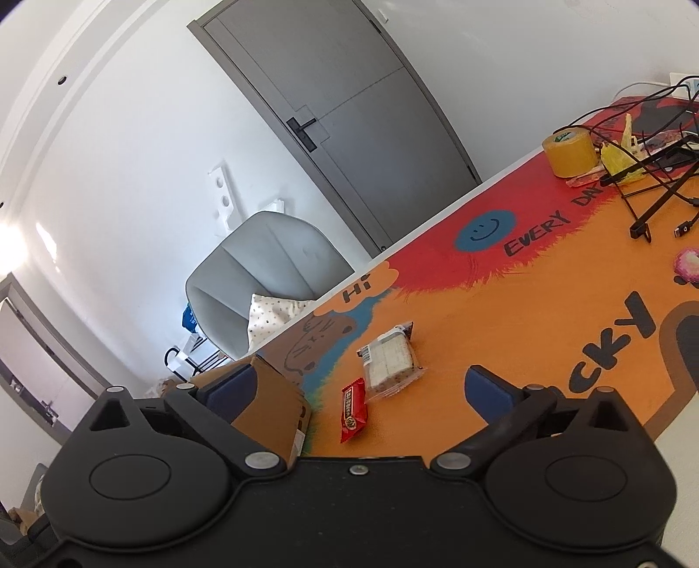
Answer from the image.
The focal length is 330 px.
Operator: The spot at (412, 352) and the spot at (250, 78): which is further from the camera?
Robot: The spot at (250, 78).
Operator: Give me the direct distance from the spot at (250, 78) to the spot at (271, 372). In cm, please.
Robot: Around 179.0 centimeters.
Operator: I'd like the distance from the camera to the spot at (312, 440). In cm, please.
Robot: Around 32.3 centimeters.
Operator: Which is closer to where the photo was taken from, the spot at (576, 372) or the spot at (357, 239)?
Robot: The spot at (576, 372).
Operator: closer one? the spot at (559, 174) / the spot at (271, 372)
Robot: The spot at (271, 372).
Operator: How far do you reckon the spot at (559, 174) is from the spot at (576, 372), in cm?
Robot: Around 32.1 centimeters.
